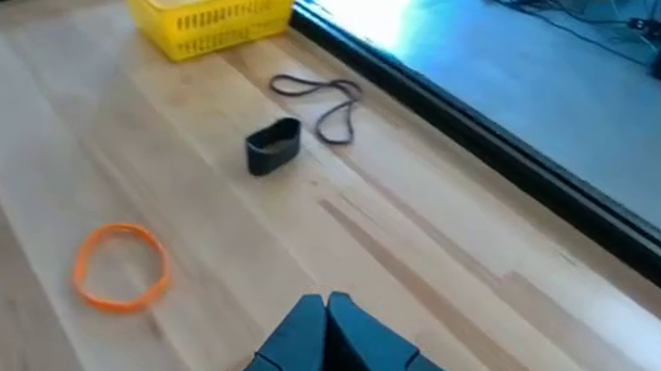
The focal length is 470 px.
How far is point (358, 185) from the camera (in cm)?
34.6
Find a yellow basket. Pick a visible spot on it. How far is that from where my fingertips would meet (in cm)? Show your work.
Where the fingertips would meet: at (330, 313), depth ~ 10.9 cm
Yellow basket: at (203, 12), depth ~ 40.6 cm
Ahead = object depth - fingertip depth = 40.6 - 10.9 = 29.7 cm
Right of the fingertips ~ -8.1 cm
Down from the fingertips ~ -20.9 cm
Total distance = sqrt(ahead**2 + right**2 + down**2) = sqrt(29.7**2 + (-8.1)**2 + (-20.9)**2) = 37.2 cm
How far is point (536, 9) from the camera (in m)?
2.64
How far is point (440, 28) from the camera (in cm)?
239.9
